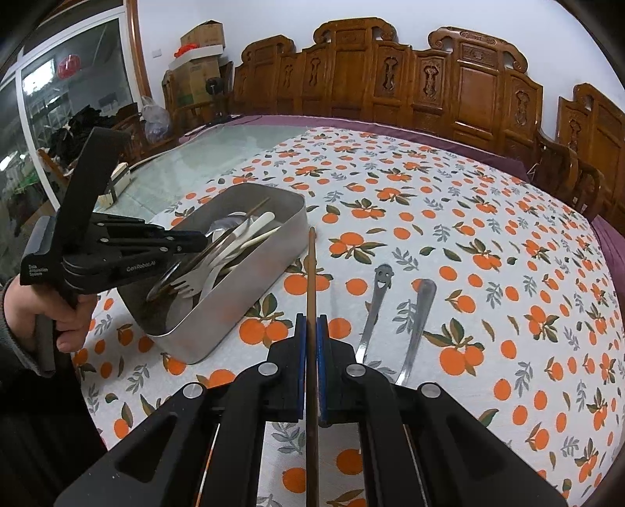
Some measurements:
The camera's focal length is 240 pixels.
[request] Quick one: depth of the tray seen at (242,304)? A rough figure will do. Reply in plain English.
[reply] Close to 21 cm.
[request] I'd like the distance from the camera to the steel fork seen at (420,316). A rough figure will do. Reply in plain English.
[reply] That's 20 cm.
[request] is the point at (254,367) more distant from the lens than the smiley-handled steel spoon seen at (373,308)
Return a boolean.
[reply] False
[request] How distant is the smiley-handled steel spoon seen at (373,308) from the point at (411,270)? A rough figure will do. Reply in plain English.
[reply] About 7 cm apart.
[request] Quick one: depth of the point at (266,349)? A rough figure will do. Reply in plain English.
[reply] It's 19 cm away.
